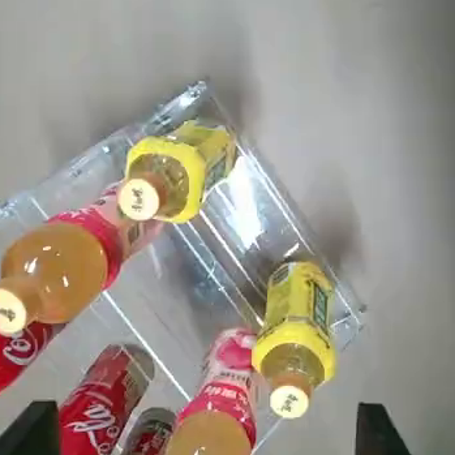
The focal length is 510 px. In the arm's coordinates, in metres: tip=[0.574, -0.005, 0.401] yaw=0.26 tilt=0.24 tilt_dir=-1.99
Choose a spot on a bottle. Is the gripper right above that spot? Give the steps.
Bottle: pixel (211, 442)
Going straight down, the gripper lands at: (293, 179)
Gap right in the image ≈ -0.042 m
Gap up in the image ≈ -0.152 m
Image right, in the arm's axes = (cos(yaw), sin(yaw)) = (cos(0.26), sin(0.26)) = (0.966, 0.257)
Image up, in the arm's axes = (-sin(yaw), cos(yaw)) = (-0.257, 0.966)
Move = gap right · image right + gap up · image up = -0.042 · (0.966, 0.257) + (-0.152) · (-0.257, 0.966) = (-0.002, -0.158) m
New position = tip + move = (0.574, -0.005) + (-0.002, -0.158) = (0.572, -0.163) m
Distance to move = √((-0.002)² + (-0.158)²) = 0.158 m
Lined up (within 0.02 m)? 0.158 ≥ 0.02, so no
